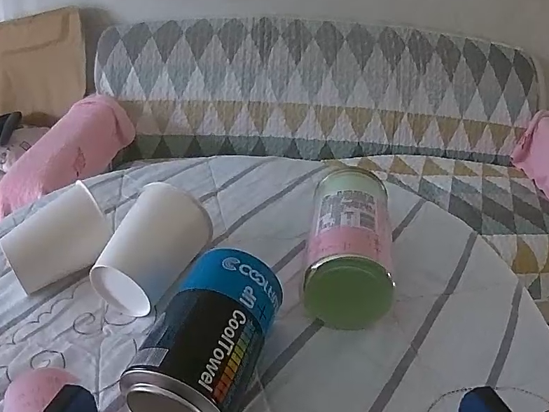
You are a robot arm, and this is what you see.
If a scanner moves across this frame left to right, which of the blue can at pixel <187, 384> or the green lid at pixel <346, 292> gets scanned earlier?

The blue can.

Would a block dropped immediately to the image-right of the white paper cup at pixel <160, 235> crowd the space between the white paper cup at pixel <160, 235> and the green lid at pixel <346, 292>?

Yes.

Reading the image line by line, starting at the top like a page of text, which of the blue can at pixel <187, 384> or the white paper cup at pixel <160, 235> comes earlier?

The white paper cup.

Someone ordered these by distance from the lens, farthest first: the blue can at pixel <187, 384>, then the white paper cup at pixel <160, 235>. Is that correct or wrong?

Wrong.

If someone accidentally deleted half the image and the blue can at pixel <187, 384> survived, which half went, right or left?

Right.

